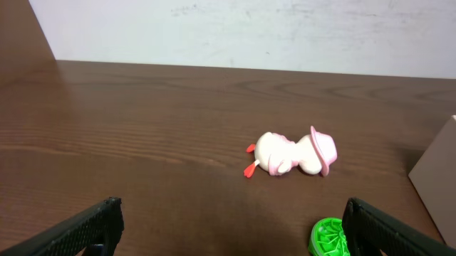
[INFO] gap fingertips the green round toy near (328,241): 17.2cm
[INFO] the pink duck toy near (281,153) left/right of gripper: Right
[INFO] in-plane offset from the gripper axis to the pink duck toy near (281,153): 6.6cm right, then 8.9cm down
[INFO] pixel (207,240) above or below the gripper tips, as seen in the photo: Below
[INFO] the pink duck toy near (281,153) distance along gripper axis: 18.3cm
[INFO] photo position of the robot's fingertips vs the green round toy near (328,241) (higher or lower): Higher
